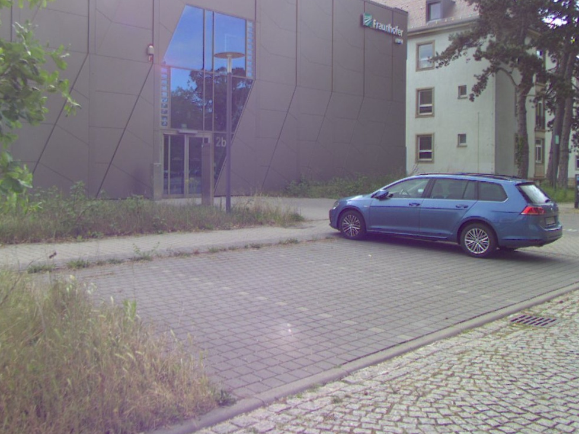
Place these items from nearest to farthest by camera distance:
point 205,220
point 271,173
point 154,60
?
point 205,220 < point 154,60 < point 271,173

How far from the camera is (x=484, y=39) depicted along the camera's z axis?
144ft

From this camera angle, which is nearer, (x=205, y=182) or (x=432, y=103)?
(x=205, y=182)

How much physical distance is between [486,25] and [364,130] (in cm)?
1398

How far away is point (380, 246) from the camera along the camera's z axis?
1206 cm

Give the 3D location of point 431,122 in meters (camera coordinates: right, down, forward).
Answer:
(10.63, -7.05, 46.79)

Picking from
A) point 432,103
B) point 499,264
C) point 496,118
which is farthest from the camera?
point 432,103

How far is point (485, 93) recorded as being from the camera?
4403 centimetres

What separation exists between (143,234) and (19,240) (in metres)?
2.56

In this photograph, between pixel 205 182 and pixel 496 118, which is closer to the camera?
pixel 205 182

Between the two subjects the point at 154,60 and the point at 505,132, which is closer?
the point at 154,60

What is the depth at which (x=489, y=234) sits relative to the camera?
37.9 feet

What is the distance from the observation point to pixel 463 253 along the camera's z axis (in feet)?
38.7

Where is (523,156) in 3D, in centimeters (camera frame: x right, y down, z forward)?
(1463, -380, 4014)

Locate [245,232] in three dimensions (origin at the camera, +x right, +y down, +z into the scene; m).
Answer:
(-0.98, 0.33, 13.00)

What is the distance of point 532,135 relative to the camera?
48.4 metres

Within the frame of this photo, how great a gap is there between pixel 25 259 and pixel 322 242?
5862 mm

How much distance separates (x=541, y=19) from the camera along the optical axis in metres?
37.7

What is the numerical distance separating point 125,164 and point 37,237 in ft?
33.8

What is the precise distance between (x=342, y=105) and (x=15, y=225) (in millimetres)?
21988

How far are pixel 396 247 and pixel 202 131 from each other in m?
12.9

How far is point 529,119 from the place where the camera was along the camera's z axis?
130ft

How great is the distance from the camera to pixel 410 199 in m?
12.3
